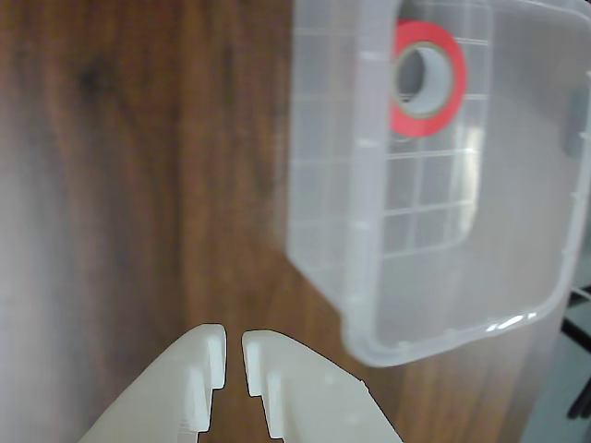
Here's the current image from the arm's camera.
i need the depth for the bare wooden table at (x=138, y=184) 0.213 metres
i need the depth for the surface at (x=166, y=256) 0.232 metres
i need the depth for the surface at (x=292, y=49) 0.216 metres
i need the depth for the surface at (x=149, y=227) 0.223 metres
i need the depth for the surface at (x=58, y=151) 0.190 metres
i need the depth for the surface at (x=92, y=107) 0.190 metres
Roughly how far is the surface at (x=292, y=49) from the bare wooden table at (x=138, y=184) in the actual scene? 0.109 metres
